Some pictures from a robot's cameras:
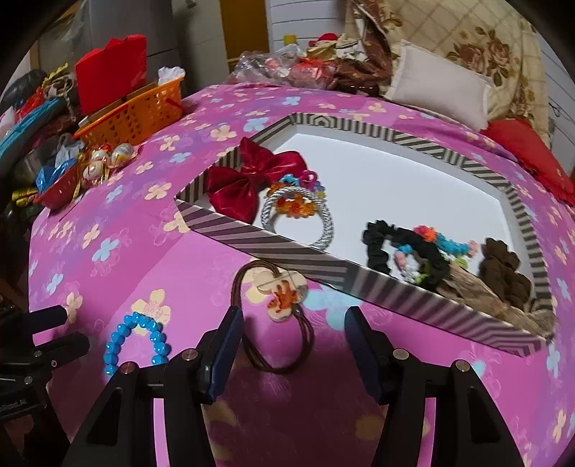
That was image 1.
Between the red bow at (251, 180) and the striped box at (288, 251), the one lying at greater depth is the red bow.
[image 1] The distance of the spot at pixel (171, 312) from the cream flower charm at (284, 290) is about 8.4 cm.
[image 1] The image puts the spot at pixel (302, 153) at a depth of 25.8 cm.
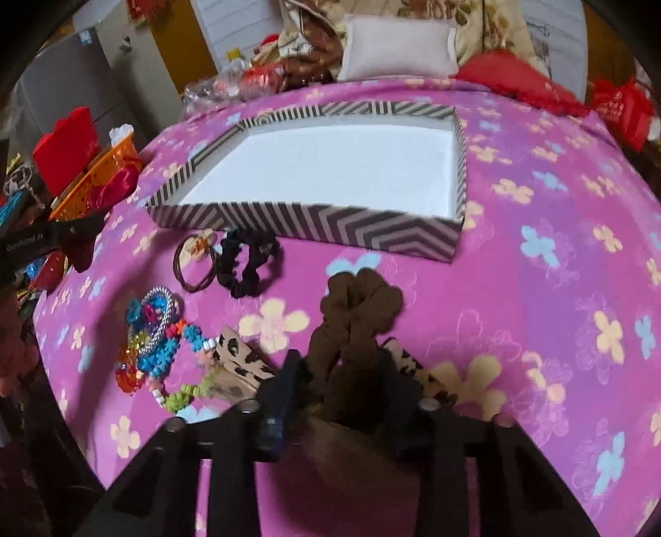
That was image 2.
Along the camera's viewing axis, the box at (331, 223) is 15.9 cm out.
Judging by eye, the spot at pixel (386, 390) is 8.9 cm from the camera.
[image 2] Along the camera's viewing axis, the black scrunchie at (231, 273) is 18.1 cm out.
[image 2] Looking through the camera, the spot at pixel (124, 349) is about 16.5 cm away.
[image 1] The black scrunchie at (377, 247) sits 15.4 cm from the camera.
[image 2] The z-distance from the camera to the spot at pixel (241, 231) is 19.6 cm.
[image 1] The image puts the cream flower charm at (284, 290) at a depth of 14.2 cm.
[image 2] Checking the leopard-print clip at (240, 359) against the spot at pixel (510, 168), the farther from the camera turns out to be the spot at pixel (510, 168).
